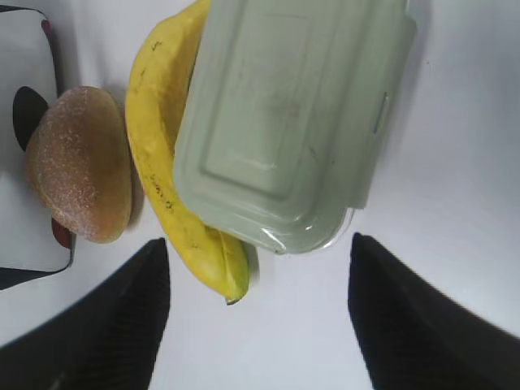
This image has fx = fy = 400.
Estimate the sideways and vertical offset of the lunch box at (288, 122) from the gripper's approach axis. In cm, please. Right by 1.5 centimeters; up by 2.3 centimeters.
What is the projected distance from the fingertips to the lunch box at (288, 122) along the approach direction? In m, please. 0.073 meters.
